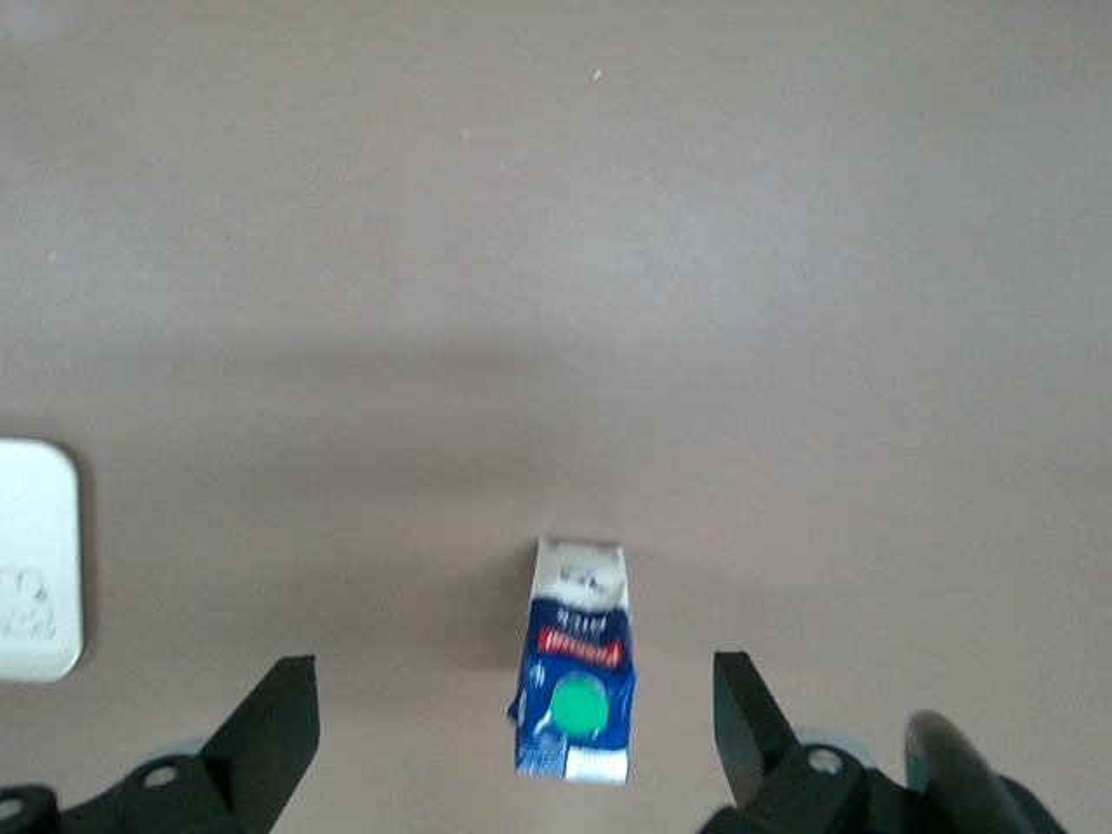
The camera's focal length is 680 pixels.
For a 0.9 inches opening, is the green cap narrow enough? True or false?
False.
